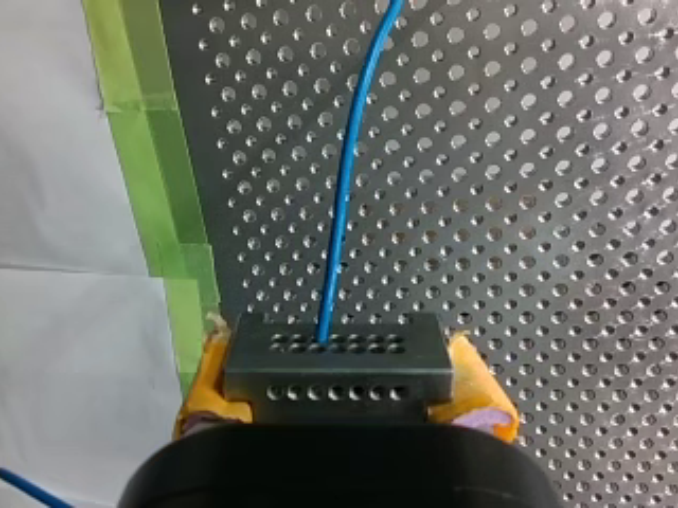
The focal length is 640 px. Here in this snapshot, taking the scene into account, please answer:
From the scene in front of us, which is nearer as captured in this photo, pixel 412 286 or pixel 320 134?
pixel 320 134

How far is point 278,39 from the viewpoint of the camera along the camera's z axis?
0.38 metres

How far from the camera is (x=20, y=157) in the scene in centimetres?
44.6

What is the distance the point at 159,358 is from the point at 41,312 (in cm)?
10.3

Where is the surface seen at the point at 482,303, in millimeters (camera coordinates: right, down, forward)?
(95, 33, 427)

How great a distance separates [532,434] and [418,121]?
0.24 metres

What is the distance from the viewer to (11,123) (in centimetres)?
43.7

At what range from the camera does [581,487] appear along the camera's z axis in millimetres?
470

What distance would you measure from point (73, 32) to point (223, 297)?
7.77 inches

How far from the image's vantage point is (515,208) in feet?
1.31

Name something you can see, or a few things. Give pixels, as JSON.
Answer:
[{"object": "blue cable", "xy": [346, 191]}, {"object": "dark grey connector", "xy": [340, 350]}]

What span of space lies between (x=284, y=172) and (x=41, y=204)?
186mm

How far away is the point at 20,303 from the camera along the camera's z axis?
0.50 m

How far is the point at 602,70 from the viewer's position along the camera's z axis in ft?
1.18

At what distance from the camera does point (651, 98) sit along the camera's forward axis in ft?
1.19

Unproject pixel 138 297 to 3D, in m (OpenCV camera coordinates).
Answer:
(-0.150, 0.032, 0.473)

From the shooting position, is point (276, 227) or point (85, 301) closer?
point (276, 227)

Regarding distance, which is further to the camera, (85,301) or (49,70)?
(85,301)
